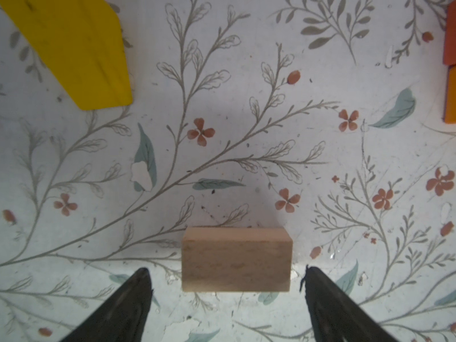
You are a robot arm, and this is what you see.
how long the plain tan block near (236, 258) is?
5.9 centimetres.
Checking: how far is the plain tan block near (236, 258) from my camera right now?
10.3 centimetres.
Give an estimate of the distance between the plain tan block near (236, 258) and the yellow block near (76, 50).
11.7 centimetres.
